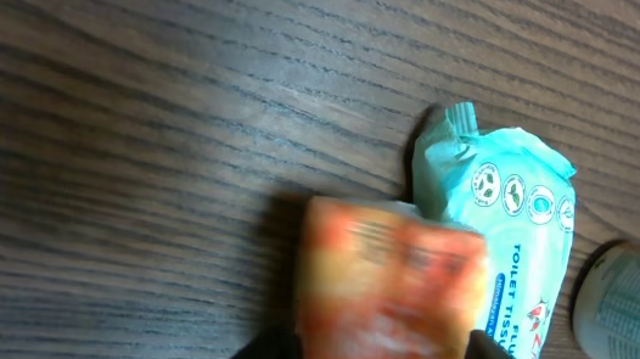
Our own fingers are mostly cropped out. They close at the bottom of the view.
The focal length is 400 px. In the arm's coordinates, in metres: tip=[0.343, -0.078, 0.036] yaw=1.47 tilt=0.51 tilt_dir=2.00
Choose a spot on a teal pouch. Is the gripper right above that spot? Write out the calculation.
Teal pouch: at (493, 186)
Spot straight below the gripper: (371, 345)
Error right in the picture ≈ 0.053 m
Error up in the picture ≈ 0.033 m
Picture right, in the arm's axes = (cos(yaw), sin(yaw)) = (cos(1.47), sin(1.47)) = (0.101, 0.995)
Picture up, in the arm's axes = (-sin(yaw), cos(yaw)) = (-0.995, 0.101)
Move = error right × picture right + error up × picture up = 0.053 × (0.101, 0.995) + 0.033 × (-0.995, 0.101) = (-0.027, 0.056) m
Goal = tip + move = (0.343, -0.078) + (-0.027, 0.056) = (0.316, -0.022) m
Distance to move = √((-0.027)² + 0.056²) = 0.062 m
Lined up (within 0.02 m)? 0.062 ≥ 0.02, so no
